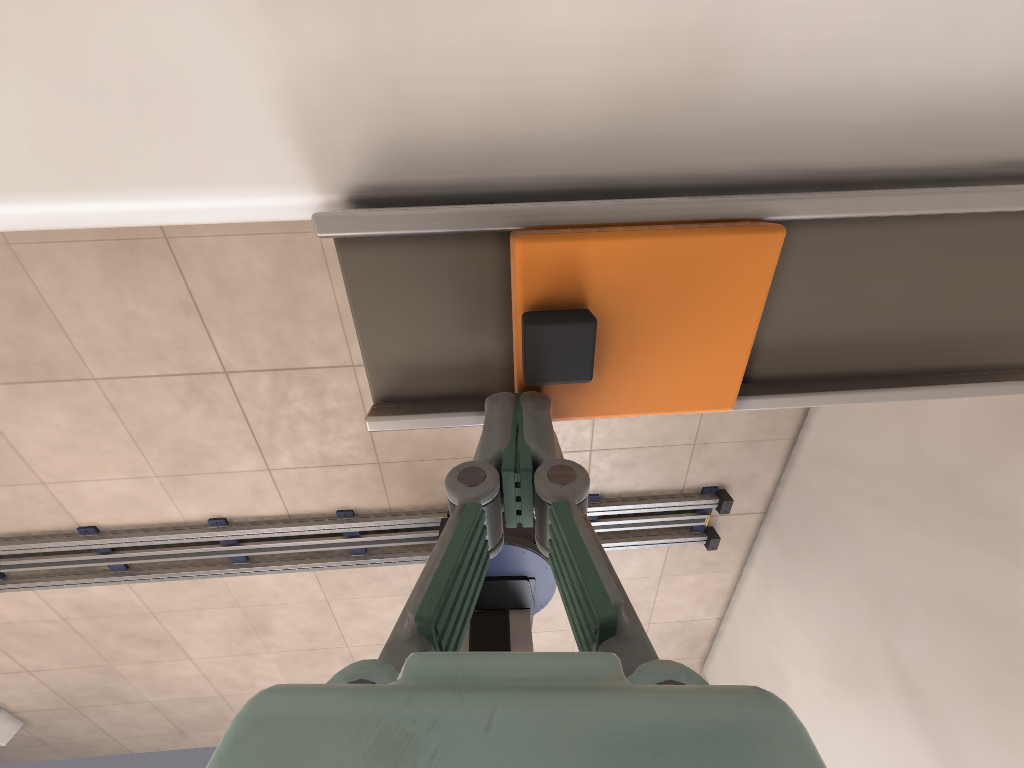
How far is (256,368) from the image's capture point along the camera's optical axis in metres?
1.048

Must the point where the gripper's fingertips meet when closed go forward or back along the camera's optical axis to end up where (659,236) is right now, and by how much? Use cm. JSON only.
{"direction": "back", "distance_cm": 1.7}

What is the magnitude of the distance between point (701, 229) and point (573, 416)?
78mm

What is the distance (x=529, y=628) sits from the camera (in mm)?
1174

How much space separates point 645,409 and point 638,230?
0.068 m

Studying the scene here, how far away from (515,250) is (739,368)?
3.82 inches

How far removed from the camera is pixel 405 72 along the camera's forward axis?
12.1cm

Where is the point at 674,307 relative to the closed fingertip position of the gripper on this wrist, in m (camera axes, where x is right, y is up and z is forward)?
(0.054, 0.047, -0.006)

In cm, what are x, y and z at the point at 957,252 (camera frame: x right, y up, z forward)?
(18.4, 5.4, 15.1)

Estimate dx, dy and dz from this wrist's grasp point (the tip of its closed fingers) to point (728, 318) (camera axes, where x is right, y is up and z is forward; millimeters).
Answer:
(75, 44, -3)

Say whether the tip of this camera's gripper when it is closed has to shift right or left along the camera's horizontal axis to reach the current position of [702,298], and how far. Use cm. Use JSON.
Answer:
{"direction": "right", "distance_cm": 6.4}

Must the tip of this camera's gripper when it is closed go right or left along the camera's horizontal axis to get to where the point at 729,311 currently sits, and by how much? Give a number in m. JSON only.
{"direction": "right", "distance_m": 0.075}

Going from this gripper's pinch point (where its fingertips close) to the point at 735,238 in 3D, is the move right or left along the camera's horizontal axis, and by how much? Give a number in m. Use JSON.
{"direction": "right", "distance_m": 0.070}

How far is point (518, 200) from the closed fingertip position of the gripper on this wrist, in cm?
9.3

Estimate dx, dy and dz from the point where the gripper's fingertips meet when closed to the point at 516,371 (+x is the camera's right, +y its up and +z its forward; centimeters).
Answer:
(-0.1, 2.5, 0.6)

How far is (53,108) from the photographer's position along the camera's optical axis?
0.395 ft

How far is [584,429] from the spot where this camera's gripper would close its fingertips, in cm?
111.0

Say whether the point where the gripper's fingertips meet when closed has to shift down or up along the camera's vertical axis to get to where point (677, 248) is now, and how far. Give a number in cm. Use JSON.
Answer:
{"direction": "up", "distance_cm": 6.4}

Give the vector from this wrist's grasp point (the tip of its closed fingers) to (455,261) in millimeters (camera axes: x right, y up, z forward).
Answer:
(-24, 68, 7)

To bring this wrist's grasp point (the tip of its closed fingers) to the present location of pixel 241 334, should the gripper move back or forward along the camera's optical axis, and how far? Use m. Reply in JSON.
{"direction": "forward", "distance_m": 0.865}
